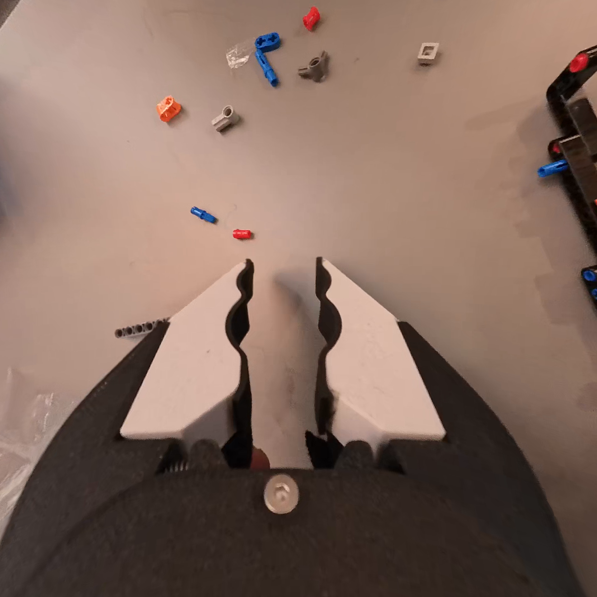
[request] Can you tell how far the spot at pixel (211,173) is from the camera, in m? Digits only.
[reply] 0.180
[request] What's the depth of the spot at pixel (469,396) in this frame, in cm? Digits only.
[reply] 7.3
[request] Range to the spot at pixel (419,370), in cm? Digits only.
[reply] 7.8
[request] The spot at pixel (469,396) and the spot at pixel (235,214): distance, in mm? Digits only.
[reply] 151
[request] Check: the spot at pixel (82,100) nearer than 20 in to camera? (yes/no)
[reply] Yes
